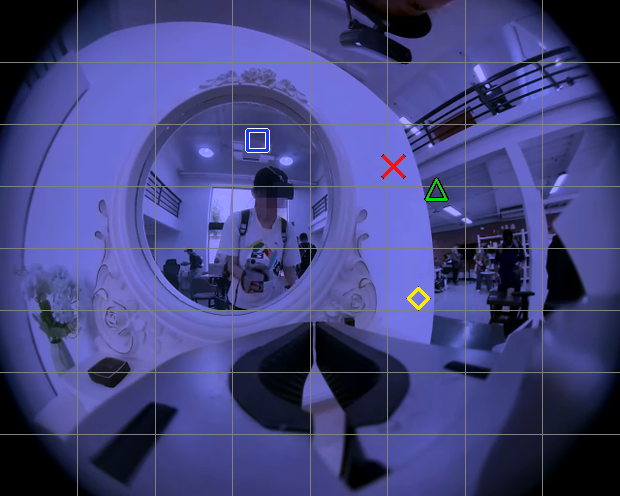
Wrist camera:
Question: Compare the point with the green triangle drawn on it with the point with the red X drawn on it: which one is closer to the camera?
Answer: the point with the red X drawn on it

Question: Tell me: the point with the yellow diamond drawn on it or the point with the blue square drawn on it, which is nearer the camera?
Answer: the point with the blue square drawn on it

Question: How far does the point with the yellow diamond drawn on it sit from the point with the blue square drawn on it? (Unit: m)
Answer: 0.816 m

